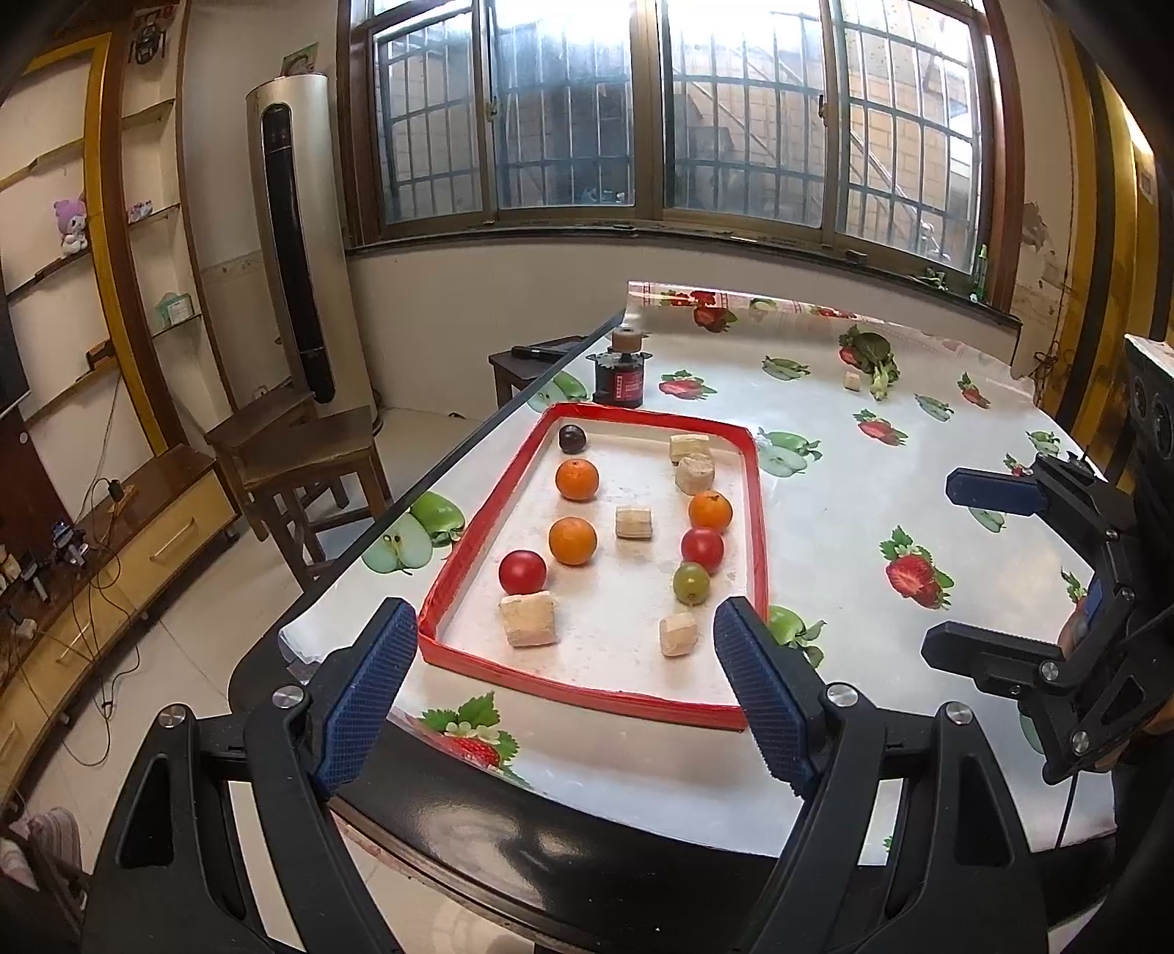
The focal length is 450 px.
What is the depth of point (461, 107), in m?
1.42
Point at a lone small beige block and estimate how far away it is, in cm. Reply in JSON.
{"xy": [633, 523], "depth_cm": 33.1}
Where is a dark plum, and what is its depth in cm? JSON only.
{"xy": [571, 439], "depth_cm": 43.1}
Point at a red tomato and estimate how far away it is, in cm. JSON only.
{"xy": [523, 571], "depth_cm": 29.0}
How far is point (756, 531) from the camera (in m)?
0.32
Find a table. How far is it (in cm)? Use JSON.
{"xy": [844, 529], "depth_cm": 33.8}
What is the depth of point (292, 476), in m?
0.98
